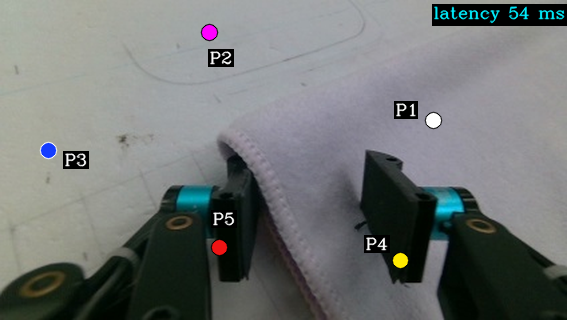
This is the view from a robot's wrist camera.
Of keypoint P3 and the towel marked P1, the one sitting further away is the towel marked P1.
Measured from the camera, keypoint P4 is 74 mm away.
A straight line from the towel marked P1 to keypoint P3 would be 168 mm long.
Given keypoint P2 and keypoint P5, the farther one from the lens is keypoint P2.
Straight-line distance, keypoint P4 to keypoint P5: 46 mm.
